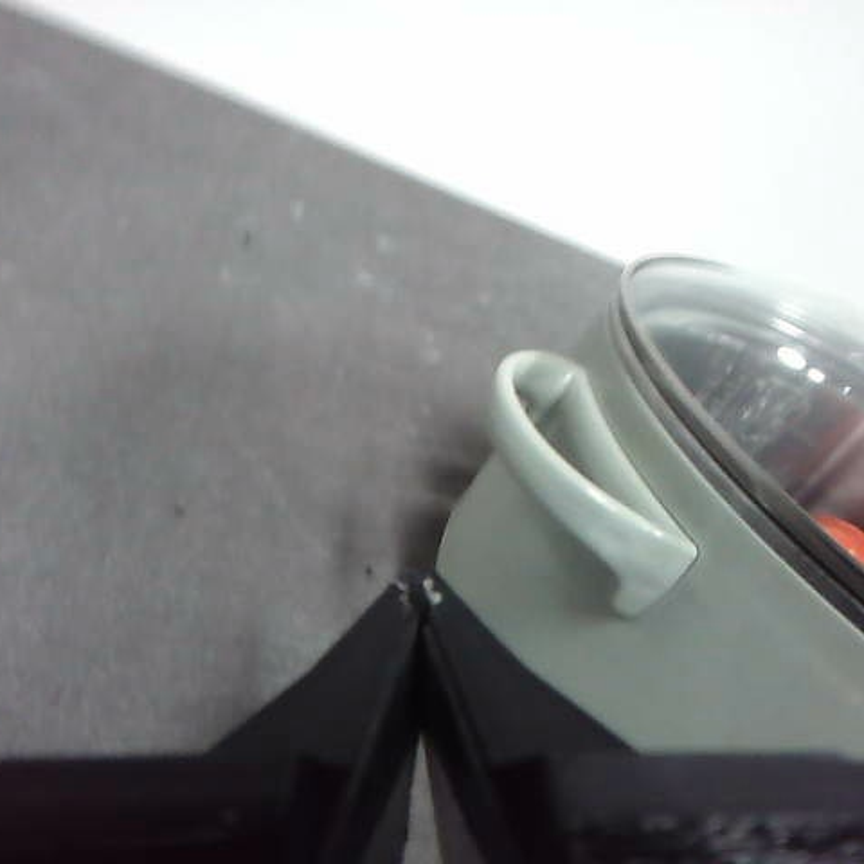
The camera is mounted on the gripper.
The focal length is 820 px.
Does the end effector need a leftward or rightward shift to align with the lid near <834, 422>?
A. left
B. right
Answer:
B
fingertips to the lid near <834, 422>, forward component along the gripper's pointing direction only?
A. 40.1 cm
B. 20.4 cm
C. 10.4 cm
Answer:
B
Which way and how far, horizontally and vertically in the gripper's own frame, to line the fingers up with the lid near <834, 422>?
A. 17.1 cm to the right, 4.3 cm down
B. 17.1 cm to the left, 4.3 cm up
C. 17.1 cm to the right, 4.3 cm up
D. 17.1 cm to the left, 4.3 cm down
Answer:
A
